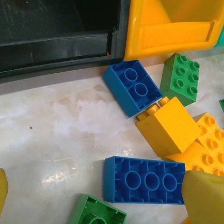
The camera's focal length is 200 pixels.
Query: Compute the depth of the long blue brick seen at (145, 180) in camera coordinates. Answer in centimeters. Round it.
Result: That's 16 cm.
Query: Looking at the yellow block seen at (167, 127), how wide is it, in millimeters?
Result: 43 mm or so.
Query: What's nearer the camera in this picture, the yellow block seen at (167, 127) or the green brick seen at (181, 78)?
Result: The yellow block is nearer the lens.
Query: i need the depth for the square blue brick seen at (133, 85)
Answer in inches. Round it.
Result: The depth is 7 in.
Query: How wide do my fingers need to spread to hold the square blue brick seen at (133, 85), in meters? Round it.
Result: Just about 0.04 m.
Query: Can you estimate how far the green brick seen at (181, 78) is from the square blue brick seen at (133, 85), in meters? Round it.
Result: Roughly 0.06 m.
